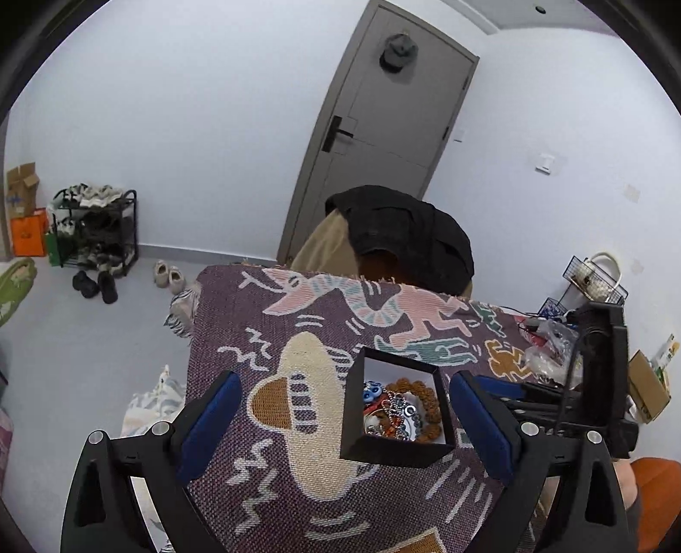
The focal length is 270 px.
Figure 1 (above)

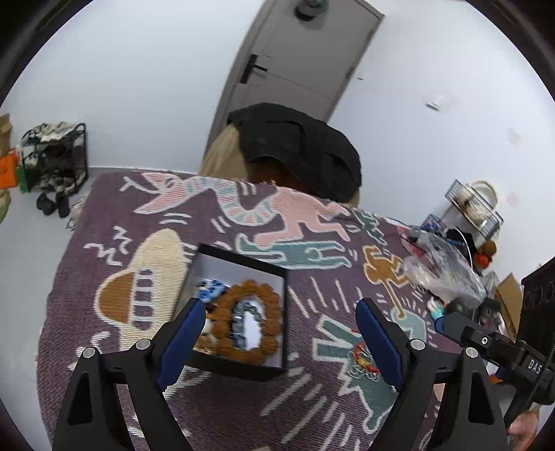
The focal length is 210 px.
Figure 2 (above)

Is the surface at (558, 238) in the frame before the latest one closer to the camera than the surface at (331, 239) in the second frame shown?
no
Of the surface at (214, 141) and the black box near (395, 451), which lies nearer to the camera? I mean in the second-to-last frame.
the black box near (395, 451)
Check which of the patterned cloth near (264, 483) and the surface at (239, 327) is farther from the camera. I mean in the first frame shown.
the surface at (239, 327)
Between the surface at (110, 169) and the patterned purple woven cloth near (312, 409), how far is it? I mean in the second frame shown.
74.6 inches
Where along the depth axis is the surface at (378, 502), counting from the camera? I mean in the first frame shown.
7.1 inches
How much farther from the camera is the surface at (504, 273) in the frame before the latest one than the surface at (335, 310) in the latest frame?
32.3 inches
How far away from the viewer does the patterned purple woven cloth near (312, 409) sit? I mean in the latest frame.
6.9 inches
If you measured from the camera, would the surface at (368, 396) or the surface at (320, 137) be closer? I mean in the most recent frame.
the surface at (368, 396)
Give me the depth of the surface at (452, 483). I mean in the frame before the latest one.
8.3 inches
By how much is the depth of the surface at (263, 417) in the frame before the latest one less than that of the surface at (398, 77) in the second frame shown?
26.6 inches
